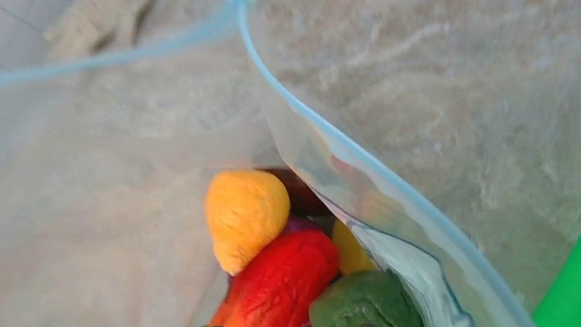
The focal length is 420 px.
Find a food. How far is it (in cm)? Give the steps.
Pixel: (247, 200)
Opposite edges: (212, 239), (275, 177)
Apparent size = sqrt((275 - 212)**2 + (239 - 177)**2) = 88 px
Real size ~ 5.3 cm
Depth = focal length * real size / apparent size = 420 * 5.3 / 88 = 25.3 cm
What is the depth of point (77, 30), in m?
0.534
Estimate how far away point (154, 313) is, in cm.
38.6
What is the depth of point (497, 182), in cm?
28.8
